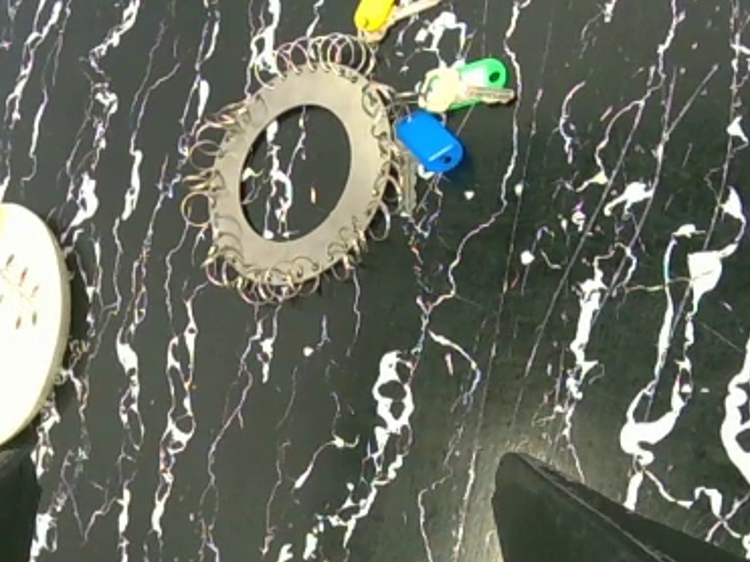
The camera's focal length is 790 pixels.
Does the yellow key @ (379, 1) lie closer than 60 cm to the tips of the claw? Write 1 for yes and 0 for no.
1
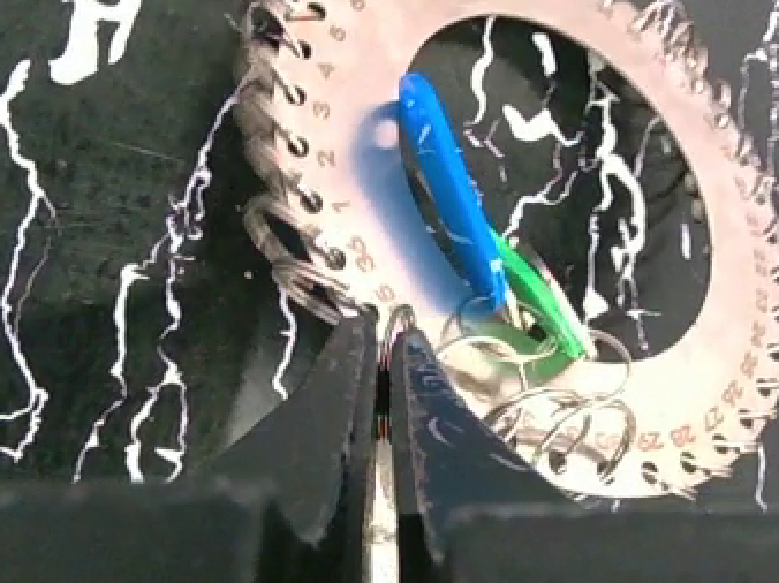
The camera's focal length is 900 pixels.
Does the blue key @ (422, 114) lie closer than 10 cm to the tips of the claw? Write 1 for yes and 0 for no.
1
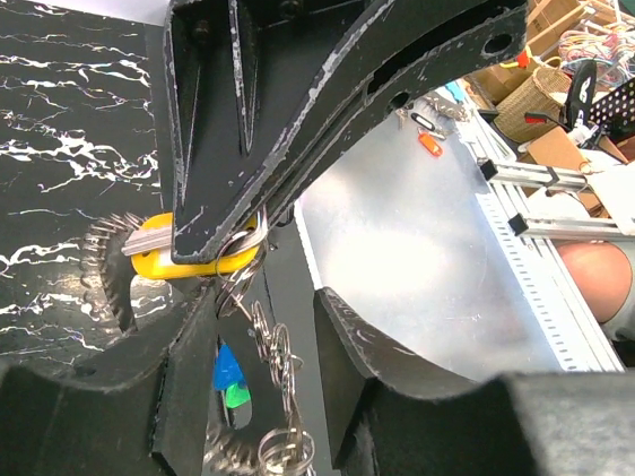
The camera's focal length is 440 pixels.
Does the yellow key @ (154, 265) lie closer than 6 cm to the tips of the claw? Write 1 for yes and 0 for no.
1
